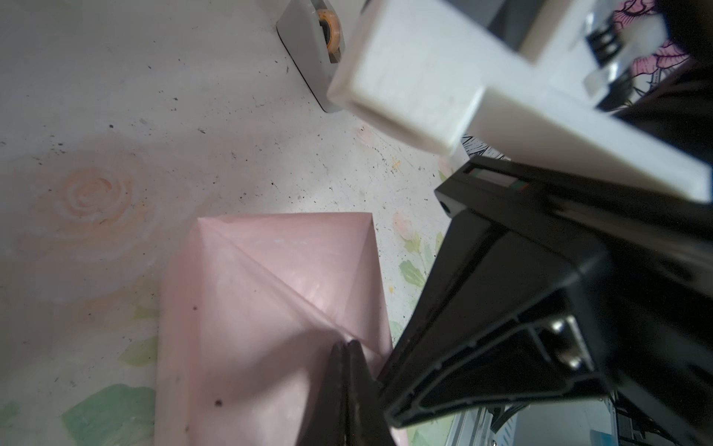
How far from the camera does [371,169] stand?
344 mm

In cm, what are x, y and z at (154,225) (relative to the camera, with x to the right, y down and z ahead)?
(-14.1, 0.7, 18.3)

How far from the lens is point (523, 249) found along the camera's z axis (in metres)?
0.074

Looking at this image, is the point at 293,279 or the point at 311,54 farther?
the point at 311,54

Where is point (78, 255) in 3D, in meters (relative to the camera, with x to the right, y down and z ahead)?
(-0.167, 0.024, 0.155)

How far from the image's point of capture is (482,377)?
0.098 m

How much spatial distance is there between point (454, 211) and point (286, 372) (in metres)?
0.093

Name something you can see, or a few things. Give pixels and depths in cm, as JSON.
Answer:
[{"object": "grey tape dispenser", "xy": [308, 50], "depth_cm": 29.2}, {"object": "paper", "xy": [270, 289], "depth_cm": 8.8}]

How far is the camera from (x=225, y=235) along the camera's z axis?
8.5 cm

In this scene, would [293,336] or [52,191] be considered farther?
[52,191]

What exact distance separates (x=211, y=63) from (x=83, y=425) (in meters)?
0.269

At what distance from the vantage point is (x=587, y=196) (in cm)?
7.4

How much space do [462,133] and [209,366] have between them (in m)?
0.089

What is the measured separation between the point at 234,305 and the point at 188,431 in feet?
0.102

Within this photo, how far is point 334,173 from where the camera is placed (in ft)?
0.987

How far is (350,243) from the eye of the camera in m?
0.112

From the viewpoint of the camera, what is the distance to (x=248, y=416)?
74mm

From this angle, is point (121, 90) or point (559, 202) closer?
point (559, 202)
